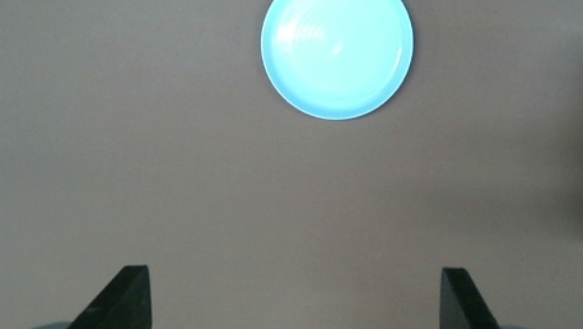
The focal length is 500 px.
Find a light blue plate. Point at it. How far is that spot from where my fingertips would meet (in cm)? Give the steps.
Where the fingertips would meet: pixel (295, 295), depth: about 16.4 cm
Light blue plate: pixel (336, 41), depth: about 61.3 cm
Forward = object depth - fingertip depth = 61.3 - 16.4 = 44.9 cm
Right of the fingertips: about 2.3 cm
Down from the fingertips: about -14.6 cm
Total distance = sqrt(forward^2 + right^2 + down^2) = sqrt(44.9^2 + 2.3^2 + (-14.6)^2) = 47.3 cm
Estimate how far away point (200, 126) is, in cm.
64.5
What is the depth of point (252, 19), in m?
0.628
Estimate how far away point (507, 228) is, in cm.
61.7
